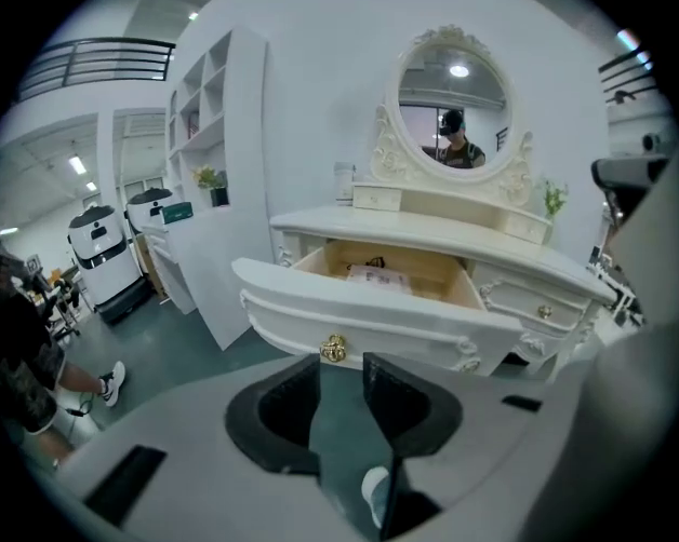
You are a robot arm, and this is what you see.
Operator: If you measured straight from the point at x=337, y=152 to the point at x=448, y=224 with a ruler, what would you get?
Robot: Around 56.8 cm.
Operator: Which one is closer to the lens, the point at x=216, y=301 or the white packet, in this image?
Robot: The white packet sits closer.
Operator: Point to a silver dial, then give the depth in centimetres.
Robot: The camera can't see the silver dial from here.
